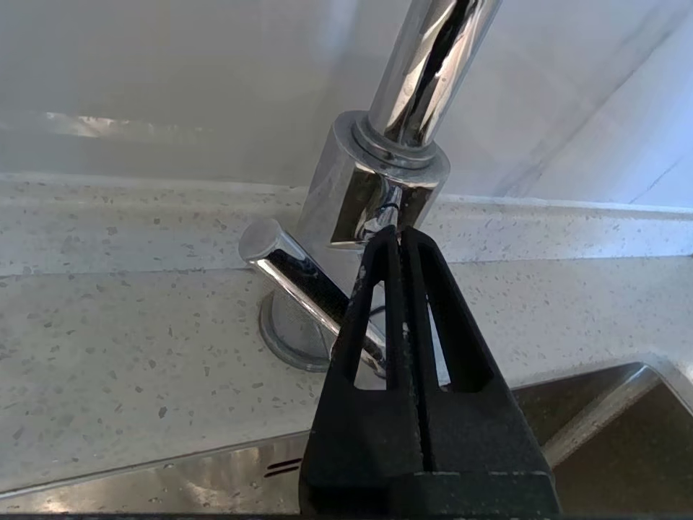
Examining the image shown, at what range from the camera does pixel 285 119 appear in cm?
24.3

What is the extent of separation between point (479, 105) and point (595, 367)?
20.0cm

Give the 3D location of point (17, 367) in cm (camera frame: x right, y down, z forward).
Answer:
(-14.2, 4.7, 20.3)

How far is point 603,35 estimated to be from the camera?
291 mm

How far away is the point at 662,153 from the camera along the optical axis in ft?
1.302

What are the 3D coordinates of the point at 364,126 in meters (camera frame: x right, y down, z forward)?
(0.007, -0.058, 0.204)

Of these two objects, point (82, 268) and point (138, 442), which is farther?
point (82, 268)

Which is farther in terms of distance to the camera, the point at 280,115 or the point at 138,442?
the point at 280,115

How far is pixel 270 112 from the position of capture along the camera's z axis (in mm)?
238

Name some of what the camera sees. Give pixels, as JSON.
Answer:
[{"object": "thin side lever", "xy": [298, 278]}]

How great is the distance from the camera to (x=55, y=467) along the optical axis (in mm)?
184

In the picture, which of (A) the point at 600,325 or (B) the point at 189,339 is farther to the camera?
(A) the point at 600,325

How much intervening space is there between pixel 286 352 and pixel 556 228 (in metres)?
0.262

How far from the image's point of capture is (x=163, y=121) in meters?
0.223

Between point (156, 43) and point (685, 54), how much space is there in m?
0.347

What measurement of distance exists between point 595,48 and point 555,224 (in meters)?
0.139

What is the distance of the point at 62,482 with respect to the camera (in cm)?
18.1

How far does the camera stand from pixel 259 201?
265 millimetres
